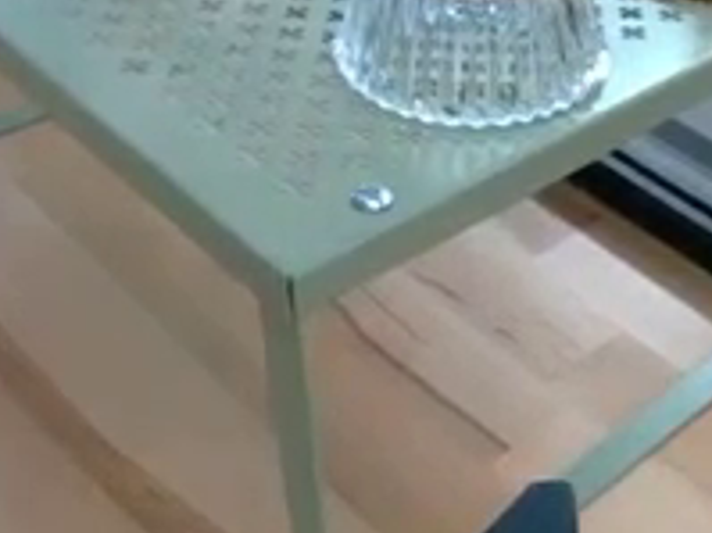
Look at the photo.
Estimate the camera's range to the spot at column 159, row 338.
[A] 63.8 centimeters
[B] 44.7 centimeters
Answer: B
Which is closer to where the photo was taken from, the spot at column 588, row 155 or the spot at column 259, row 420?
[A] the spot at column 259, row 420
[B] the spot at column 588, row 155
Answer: B
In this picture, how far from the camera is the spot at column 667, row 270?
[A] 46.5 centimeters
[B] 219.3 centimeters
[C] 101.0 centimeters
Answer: A
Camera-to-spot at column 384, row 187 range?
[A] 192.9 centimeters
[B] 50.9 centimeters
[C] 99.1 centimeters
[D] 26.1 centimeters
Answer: D
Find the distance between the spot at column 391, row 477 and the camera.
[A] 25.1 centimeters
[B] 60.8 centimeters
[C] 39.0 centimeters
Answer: C
